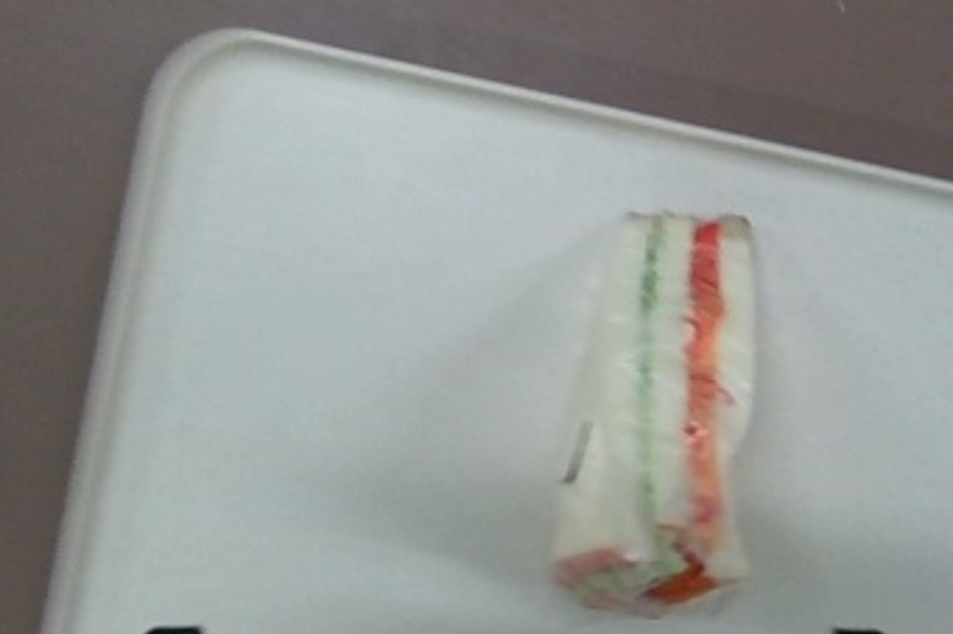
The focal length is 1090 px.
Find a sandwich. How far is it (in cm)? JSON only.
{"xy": [669, 409], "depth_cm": 40.2}
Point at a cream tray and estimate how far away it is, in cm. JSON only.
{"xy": [319, 342], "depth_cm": 39.6}
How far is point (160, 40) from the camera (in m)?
0.39
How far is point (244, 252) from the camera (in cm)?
39.4
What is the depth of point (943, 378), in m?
0.41
